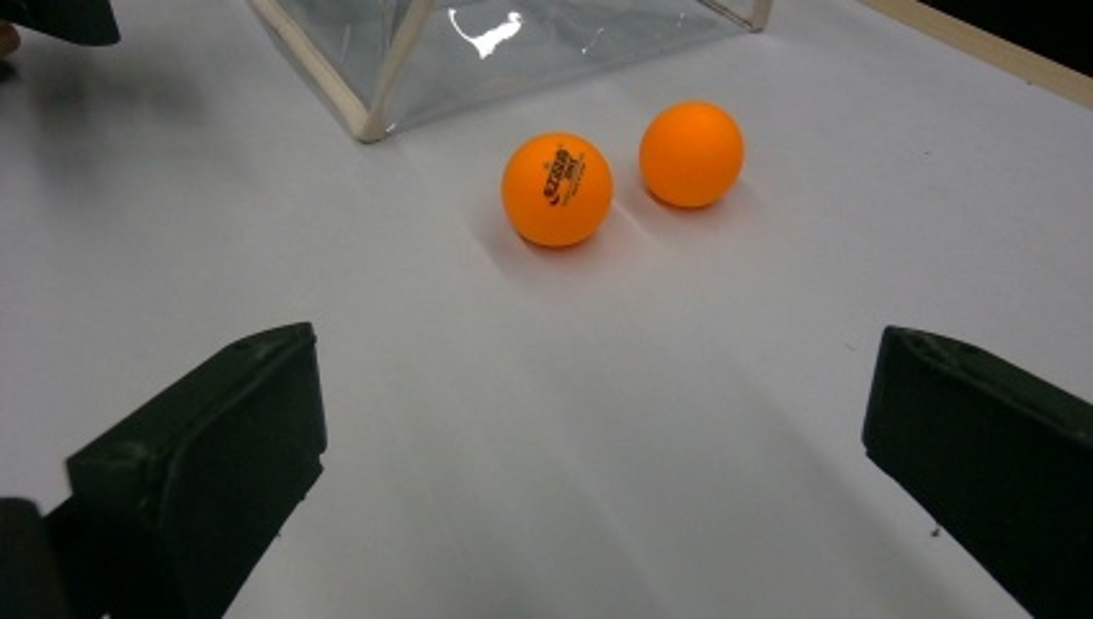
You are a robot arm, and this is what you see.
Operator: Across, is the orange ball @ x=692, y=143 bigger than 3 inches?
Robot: no
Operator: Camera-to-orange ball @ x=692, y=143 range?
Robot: 8.0 inches
